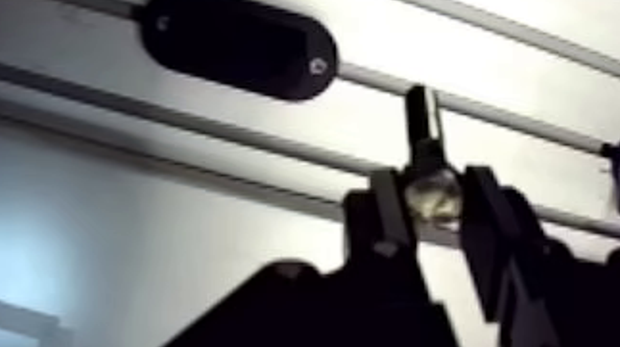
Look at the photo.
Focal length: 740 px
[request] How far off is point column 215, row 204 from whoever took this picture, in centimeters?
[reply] Depth: 39.7 centimeters.
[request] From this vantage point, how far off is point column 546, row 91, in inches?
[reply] Point column 546, row 91 sits about 16.2 inches away.
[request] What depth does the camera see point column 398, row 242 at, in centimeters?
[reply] Estimated at 14.0 centimeters.
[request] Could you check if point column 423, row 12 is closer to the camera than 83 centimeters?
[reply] Yes
